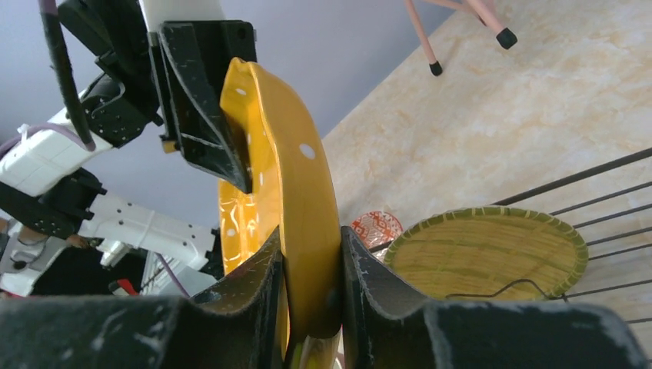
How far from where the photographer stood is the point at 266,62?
28.75 inches

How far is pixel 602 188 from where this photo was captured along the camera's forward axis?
366 mm

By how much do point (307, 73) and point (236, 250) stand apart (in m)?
0.600

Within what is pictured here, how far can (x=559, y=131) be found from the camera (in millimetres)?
431

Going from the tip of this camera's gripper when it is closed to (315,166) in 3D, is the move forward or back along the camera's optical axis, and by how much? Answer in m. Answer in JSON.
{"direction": "back", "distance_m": 0.026}

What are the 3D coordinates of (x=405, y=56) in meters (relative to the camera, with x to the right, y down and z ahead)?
(0.193, -0.317, 0.807)

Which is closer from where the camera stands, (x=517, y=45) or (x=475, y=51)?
(x=517, y=45)

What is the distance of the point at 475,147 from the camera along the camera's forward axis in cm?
50.7

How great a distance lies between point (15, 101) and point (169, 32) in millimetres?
703

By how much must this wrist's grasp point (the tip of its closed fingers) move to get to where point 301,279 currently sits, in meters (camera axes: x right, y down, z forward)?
(-0.004, 0.010, -0.041)

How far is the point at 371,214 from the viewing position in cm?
50.8

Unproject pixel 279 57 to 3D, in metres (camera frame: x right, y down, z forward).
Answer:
(-0.103, -0.285, 0.731)

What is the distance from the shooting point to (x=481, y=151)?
496 mm

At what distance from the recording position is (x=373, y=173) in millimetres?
634

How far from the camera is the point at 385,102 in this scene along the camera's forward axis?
0.720m

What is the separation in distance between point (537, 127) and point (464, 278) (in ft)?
0.834

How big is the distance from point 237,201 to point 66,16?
208 millimetres

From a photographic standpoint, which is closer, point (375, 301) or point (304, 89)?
point (375, 301)

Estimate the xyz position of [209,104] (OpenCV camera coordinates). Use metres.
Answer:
(-0.077, -0.054, 0.218)

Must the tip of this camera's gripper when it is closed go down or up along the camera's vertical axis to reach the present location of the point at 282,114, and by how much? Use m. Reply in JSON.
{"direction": "up", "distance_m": 0.047}

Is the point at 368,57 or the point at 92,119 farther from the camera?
the point at 368,57

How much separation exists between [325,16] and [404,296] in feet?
2.431

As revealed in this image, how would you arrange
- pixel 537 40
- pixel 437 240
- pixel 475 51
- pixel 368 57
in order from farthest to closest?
1. pixel 368 57
2. pixel 475 51
3. pixel 537 40
4. pixel 437 240

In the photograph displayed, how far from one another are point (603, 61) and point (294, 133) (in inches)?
20.38

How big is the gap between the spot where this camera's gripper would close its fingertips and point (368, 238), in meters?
0.370

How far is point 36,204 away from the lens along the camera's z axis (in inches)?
17.12

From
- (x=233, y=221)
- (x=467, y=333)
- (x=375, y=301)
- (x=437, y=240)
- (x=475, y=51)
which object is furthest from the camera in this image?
(x=475, y=51)
